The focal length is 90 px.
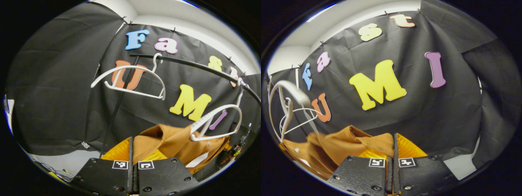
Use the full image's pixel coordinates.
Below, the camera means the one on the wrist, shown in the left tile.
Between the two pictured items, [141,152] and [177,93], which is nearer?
[141,152]

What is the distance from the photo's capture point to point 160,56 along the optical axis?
0.863 ft

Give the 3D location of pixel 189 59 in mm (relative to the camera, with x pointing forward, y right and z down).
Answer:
(574, 517, -397)

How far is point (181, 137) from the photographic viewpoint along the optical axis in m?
0.10

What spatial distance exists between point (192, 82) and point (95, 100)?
0.92 meters

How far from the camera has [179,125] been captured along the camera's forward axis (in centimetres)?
62.0

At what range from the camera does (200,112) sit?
55.1 cm

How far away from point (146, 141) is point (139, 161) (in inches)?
1.95

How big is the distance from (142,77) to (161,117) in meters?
0.41

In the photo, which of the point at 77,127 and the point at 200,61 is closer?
the point at 200,61

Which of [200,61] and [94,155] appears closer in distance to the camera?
[200,61]

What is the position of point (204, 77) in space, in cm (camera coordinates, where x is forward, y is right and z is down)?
(51.9, 61.9, -20.9)

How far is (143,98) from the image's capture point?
69.6 centimetres

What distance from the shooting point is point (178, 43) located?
60.0 centimetres

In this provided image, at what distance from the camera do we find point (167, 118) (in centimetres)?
65.2

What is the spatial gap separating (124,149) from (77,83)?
0.77 metres

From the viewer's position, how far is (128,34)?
75.6cm
